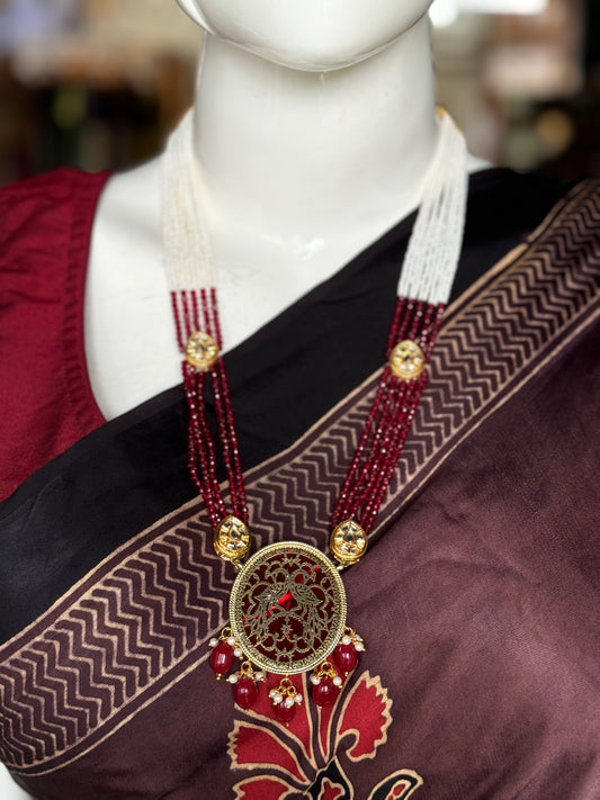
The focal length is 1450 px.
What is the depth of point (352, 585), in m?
0.65
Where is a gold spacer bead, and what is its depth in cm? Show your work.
Position in the image: (232, 539)
Edge pixels: (229, 515), (235, 560)
Apparent size = sqrt((235 - 229)^2 + (560 - 515)^2) = 45 px
True size: about 2.0 cm
Distance = focal length * true size / apparent size = 1450 * 2.0 / 45 = 64.4 cm
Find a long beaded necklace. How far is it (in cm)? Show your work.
Position in the image: (297, 572)
Edge pixels: (275, 716), (441, 117)
Apparent size = sqrt((441 - 275)^2 + (716 - 117)^2) = 622 px
True size: about 28.7 cm
Distance = focal length * true size / apparent size = 1450 * 28.7 / 622 = 66.9 cm
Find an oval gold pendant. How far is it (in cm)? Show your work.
Position in the image: (287, 608)
Edge pixels: (281, 674), (294, 541)
Apparent size = sqrt((294 - 281)^2 + (674 - 541)^2) = 134 px
True size: about 5.9 cm
Distance = focal length * true size / apparent size = 1450 * 5.9 / 134 = 63.8 cm
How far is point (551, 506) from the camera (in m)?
0.65
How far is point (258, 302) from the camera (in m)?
0.71
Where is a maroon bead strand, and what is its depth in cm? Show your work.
Position in the image: (197, 424)
Edge pixels: (193, 291), (220, 521)
Apparent size = sqrt((220 - 193)^2 + (521 - 291)^2) = 232 px
True size: about 10.8 cm
Distance = focal length * true size / apparent size = 1450 * 10.8 / 232 = 67.5 cm
